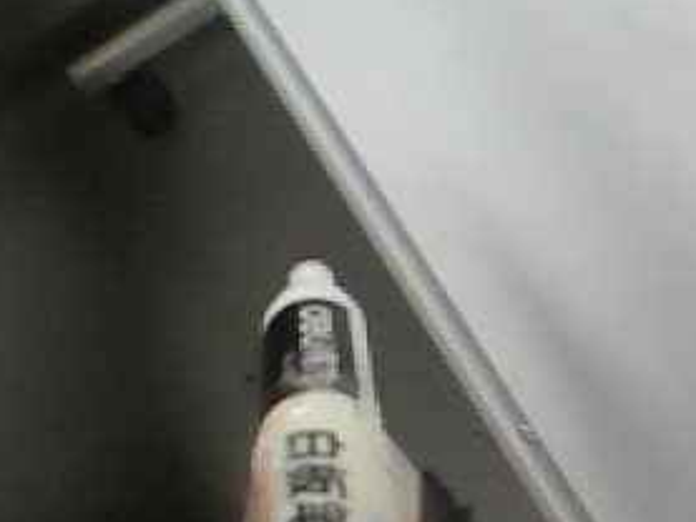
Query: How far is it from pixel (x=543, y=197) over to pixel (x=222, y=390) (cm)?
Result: 78.7 cm.
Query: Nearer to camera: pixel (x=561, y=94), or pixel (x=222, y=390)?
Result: Pixel (x=561, y=94).
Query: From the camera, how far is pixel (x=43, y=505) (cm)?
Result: 108.9 cm.
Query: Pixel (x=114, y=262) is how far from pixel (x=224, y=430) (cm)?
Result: 19.4 cm.
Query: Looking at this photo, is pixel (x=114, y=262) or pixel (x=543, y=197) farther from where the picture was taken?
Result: Pixel (x=114, y=262).
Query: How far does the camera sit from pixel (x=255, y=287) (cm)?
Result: 110.7 cm.
